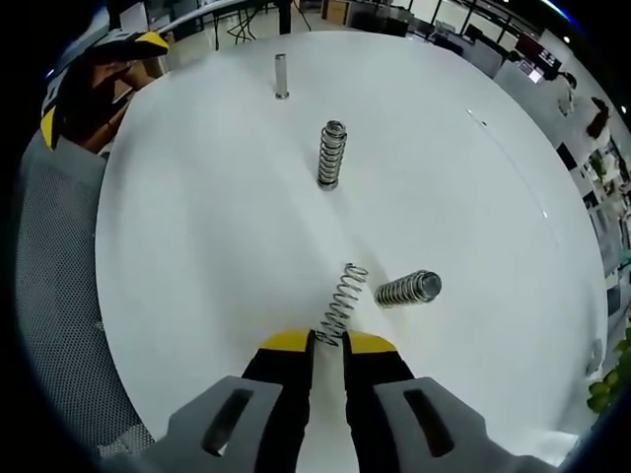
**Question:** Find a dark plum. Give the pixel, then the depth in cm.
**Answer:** not in the image

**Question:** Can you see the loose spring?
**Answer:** yes

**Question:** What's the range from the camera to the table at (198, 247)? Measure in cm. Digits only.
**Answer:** 13

